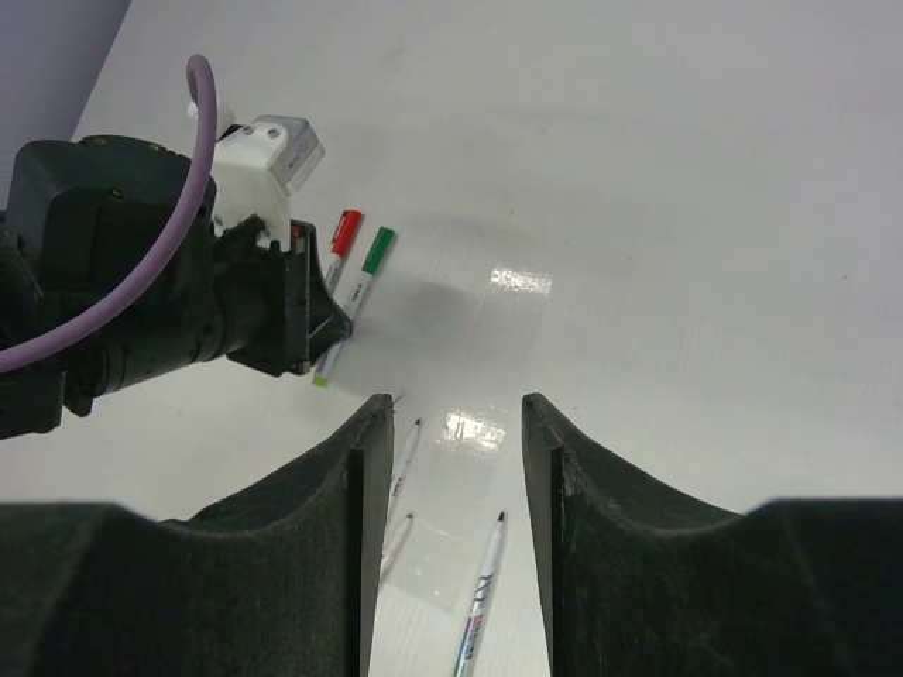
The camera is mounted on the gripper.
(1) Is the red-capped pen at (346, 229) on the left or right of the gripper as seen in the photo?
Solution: Left
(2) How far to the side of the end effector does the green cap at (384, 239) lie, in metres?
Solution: 0.061 metres to the left
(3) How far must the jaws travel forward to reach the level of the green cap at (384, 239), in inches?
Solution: Roughly 10.7 inches
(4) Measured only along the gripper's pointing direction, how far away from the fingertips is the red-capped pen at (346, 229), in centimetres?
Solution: Roughly 28.6 centimetres
